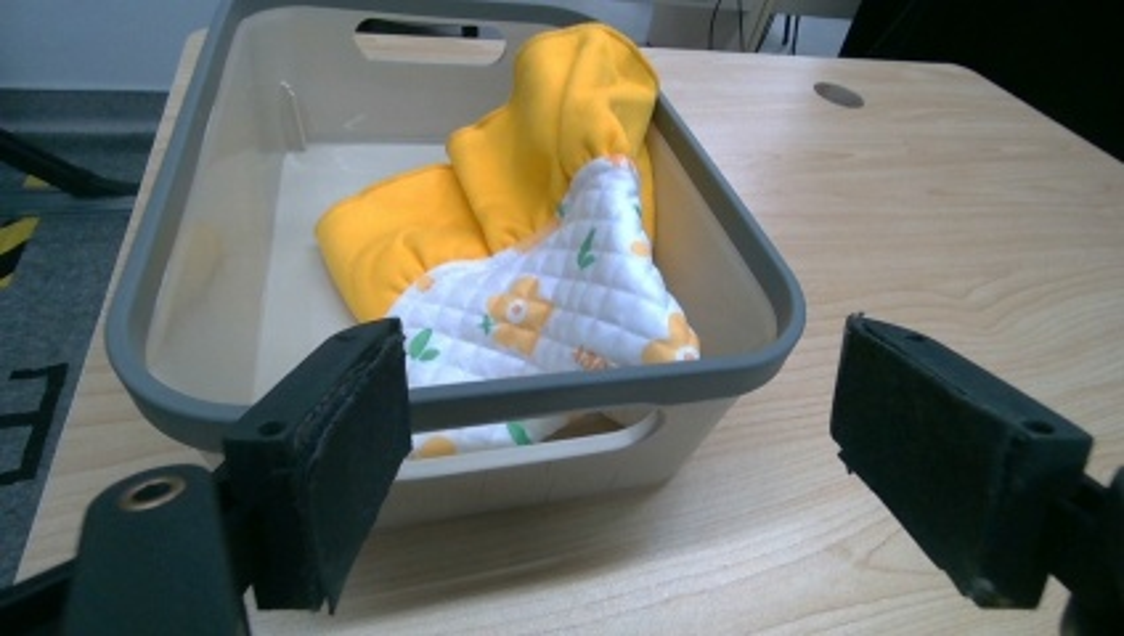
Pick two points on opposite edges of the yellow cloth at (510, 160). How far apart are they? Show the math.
Actual size ~ 15.3 cm
Edge pixels: (325, 215), (648, 120)
Apparent size = sqrt((648 - 325)**2 + (215 - 120)**2) = 337 px
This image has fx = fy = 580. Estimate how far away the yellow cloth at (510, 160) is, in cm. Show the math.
Distance from the camera = focal length * actual size / apparent size = 580 * 15.3 / 337 = 26.3 cm
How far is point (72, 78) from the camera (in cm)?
119.8
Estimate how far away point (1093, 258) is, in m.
0.413
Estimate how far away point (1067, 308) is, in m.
0.363
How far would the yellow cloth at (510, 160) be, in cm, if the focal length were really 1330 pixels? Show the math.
Distance from the camera = focal length * actual size / apparent size = 1330 * 15.3 / 337 = 60.4 cm
